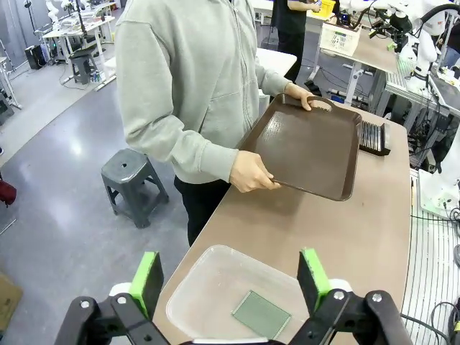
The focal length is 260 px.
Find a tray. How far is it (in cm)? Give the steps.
Pixel: (309, 149)
Edge pixels: (253, 127), (356, 157)
Apparent span = √((356 - 253)² + (157 - 127)²) = 107 px
Real span ≈ 29.2 cm
Distance from the camera = focal length · real span / apparent span = 260 · 29.2 / 107 = 71.0 cm
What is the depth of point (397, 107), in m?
2.132
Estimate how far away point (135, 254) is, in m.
1.556
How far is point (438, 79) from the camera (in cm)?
170.7
